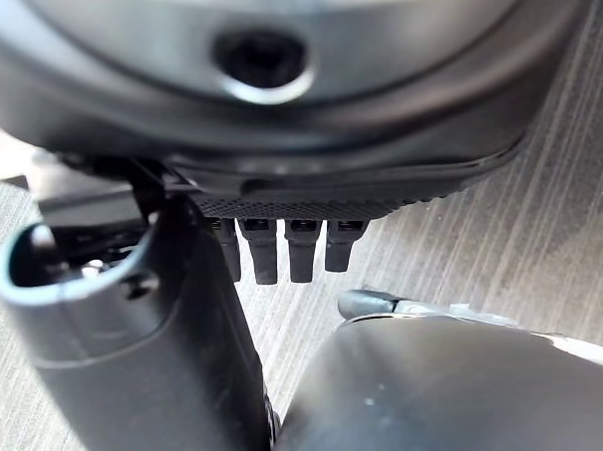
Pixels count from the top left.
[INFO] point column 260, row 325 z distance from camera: 554 mm
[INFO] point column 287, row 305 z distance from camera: 560 mm
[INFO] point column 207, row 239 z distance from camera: 65 mm
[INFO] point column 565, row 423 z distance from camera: 78 mm
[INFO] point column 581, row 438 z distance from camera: 73 mm
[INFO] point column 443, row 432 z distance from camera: 72 mm
